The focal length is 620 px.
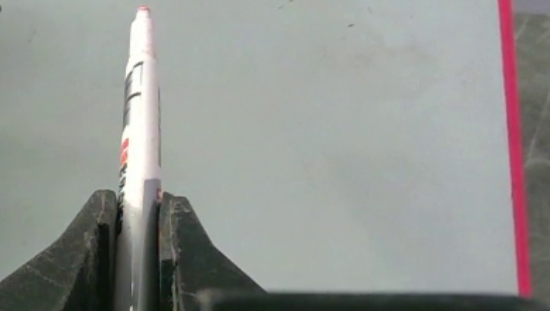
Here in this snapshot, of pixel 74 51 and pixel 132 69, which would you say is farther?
pixel 74 51

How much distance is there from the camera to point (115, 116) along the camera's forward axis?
34.9cm

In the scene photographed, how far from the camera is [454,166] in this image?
0.352 metres

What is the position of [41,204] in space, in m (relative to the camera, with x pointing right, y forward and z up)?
(-0.143, 0.361, -0.030)

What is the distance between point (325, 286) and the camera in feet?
1.218

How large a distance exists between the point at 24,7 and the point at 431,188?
0.253 metres

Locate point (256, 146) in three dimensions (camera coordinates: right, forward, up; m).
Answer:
(-0.012, 0.353, 0.005)

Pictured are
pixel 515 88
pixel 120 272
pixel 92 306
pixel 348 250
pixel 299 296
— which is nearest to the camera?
pixel 299 296

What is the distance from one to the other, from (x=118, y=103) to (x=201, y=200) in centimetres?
7.4

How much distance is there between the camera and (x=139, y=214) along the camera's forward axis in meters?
0.134

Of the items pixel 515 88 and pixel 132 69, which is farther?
pixel 515 88

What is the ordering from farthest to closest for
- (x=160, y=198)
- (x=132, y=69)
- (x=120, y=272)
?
(x=132, y=69) > (x=160, y=198) > (x=120, y=272)

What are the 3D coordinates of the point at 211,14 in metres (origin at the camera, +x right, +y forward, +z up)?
(-0.036, 0.335, 0.078)

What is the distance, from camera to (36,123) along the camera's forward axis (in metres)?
0.350

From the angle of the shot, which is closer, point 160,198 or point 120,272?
point 120,272

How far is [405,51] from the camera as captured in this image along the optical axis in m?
0.336

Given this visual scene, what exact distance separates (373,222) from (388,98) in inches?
2.83

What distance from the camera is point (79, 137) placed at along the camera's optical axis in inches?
13.85

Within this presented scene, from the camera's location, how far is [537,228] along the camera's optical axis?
495mm

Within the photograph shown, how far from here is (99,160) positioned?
35.5 cm

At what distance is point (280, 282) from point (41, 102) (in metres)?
0.177

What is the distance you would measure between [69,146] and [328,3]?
0.169m

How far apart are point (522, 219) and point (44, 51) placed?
278 mm
